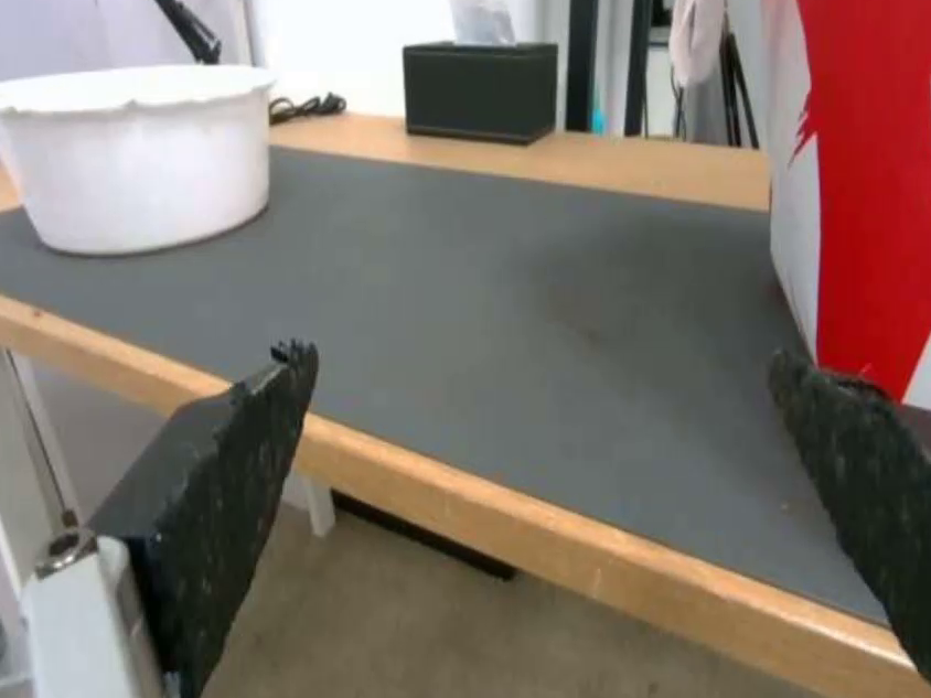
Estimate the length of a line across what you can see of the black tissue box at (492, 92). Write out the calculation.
Actual span ≈ 22.3 cm
Edge pixels: (404, 92), (554, 93)
Span in the image = √((554 - 404)² + (93 - 92)²) = 150 px
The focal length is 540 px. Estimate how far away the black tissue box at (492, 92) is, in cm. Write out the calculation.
Depth = focal length · actual span / span in the image = 540 · 22.3 / 150 = 80.3 cm
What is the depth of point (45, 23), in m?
1.01
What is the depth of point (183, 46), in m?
1.08
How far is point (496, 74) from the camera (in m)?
0.74
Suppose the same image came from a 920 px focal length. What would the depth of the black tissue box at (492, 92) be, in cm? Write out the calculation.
Depth = focal length · actual span / span in the image = 920 · 22.3 / 150 = 136.8 cm
